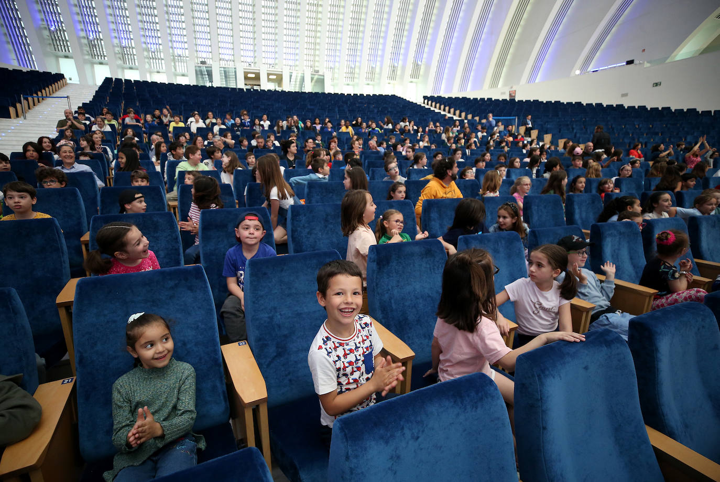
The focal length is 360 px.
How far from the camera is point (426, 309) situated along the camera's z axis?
1.73 meters

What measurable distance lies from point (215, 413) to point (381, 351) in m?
0.63

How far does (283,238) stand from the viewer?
283cm

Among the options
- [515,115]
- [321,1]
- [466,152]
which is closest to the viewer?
[466,152]

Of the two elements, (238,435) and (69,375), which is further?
(69,375)

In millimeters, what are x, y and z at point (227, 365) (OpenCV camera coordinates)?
(-463, 435, 1247)

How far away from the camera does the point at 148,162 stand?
4551 mm

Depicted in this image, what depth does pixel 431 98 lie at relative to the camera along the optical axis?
17.5 m

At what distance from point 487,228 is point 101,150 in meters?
5.58

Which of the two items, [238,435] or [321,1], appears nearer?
[238,435]

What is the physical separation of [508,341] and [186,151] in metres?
4.07

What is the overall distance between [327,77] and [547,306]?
2217cm

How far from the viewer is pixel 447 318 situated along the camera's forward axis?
1258 millimetres

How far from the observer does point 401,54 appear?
72.9ft

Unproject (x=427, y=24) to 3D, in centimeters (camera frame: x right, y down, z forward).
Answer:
(397, -1264, 2086)

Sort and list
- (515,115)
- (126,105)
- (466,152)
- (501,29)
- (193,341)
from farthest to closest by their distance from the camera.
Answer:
(501,29), (515,115), (126,105), (466,152), (193,341)

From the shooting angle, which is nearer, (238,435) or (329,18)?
(238,435)

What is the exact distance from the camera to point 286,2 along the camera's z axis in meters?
20.0

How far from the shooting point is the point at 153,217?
214 cm

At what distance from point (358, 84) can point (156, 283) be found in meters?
23.3

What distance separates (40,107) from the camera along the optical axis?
8.87 m

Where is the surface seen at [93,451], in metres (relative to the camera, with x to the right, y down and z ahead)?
(-0.83, 0.66, 1.12)

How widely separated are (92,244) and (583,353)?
2388 millimetres
